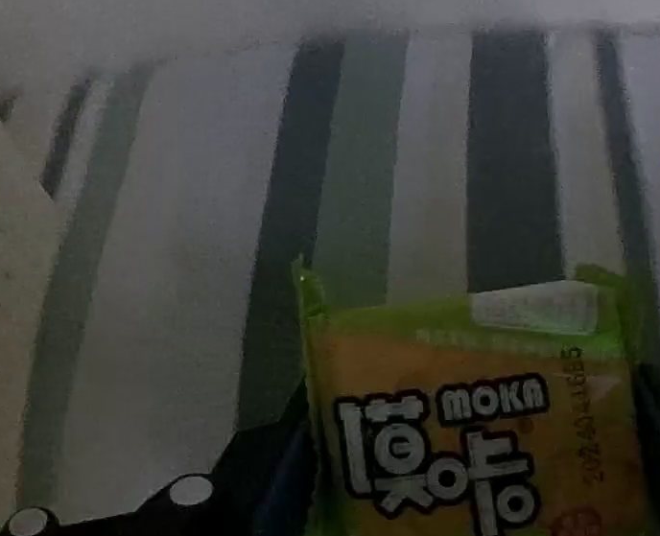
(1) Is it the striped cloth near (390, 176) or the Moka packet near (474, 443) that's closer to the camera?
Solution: the Moka packet
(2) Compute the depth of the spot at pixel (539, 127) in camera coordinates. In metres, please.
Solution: about 0.189 metres
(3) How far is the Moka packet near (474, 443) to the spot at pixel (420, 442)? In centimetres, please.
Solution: about 0.9 centimetres
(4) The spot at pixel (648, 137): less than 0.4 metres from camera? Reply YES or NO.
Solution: YES
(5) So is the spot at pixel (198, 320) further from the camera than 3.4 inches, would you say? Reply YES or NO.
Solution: YES
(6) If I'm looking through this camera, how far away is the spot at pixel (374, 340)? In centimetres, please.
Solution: about 10.4 centimetres
